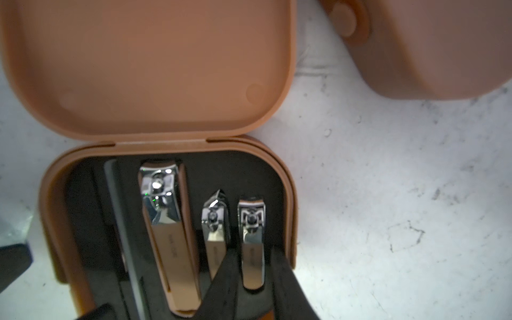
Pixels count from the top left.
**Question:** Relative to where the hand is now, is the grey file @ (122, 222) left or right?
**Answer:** left

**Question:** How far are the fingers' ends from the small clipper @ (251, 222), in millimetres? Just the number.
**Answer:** 24

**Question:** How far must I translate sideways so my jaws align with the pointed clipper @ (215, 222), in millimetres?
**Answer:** 18 to the left

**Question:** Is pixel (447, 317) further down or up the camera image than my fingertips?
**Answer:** down

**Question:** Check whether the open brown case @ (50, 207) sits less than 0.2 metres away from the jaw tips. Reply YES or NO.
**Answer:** YES

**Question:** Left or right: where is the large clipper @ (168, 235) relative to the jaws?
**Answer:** left

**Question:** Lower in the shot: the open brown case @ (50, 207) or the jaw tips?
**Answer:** the jaw tips

